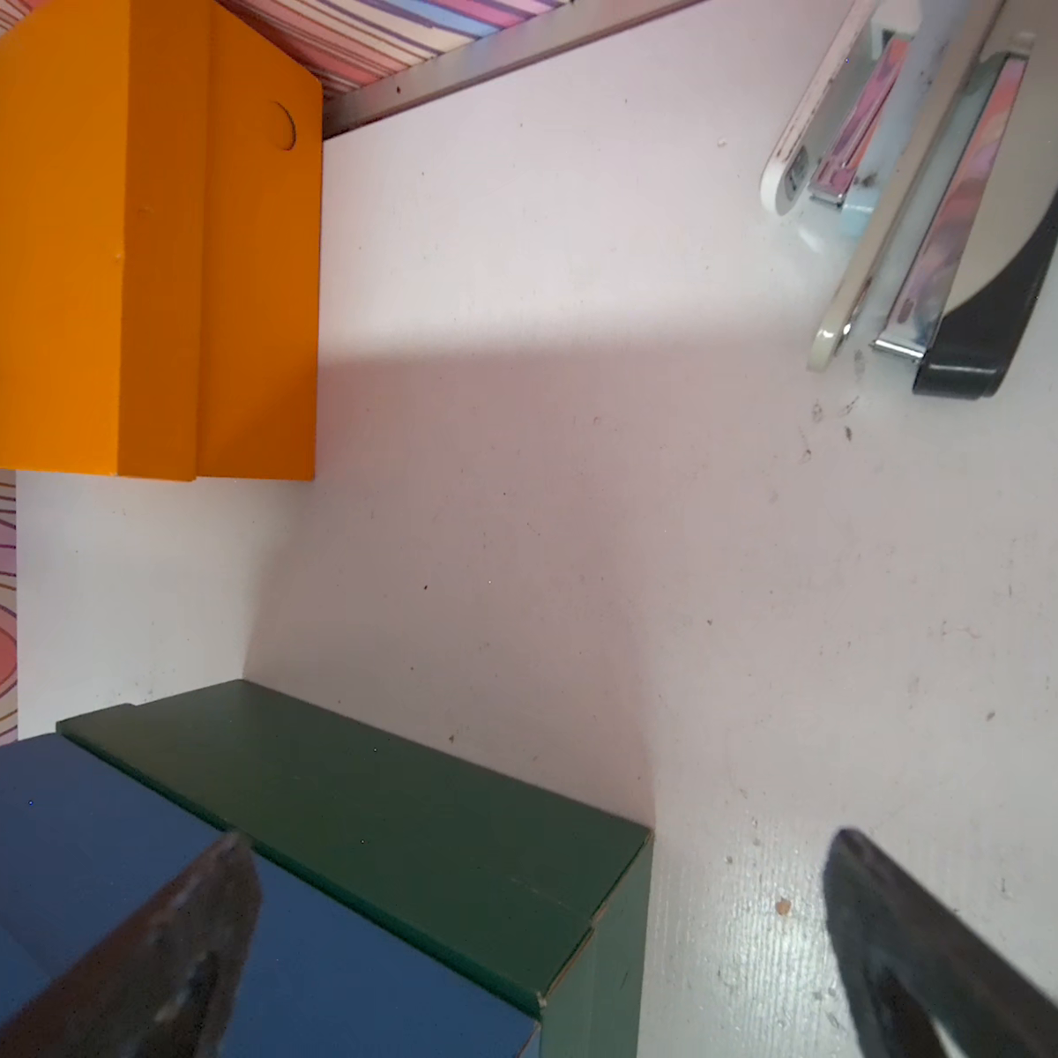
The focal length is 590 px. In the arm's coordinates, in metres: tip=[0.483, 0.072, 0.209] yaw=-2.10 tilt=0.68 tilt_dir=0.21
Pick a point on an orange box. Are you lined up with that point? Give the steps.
Orange box: at (116, 148)
Going straight down, the gripper lands at: (759, 660)
Error right in the image ≈ -0.297 m
Error up in the image ≈ 0.235 m
Image right, in the arm's axes = (cos(yaw), sin(yaw)) = (cos(-2.10), sin(-2.10)) = (-0.505, -0.863)
Image up, in the arm's axes = (-sin(yaw), cos(yaw)) = (0.863, -0.505)
Move = error right · image right + error up · image up = -0.297 · (-0.505, -0.863) + 0.235 · (0.863, -0.505) = (0.353, 0.138) m
Goal = tip + move = (0.483, 0.072) + (0.353, 0.138) = (0.836, 0.210) m
Length of the move = √(0.353² + 0.138²) = 0.379 m
Lined up (within 0.02 m)? 0.379 ≥ 0.02, so no
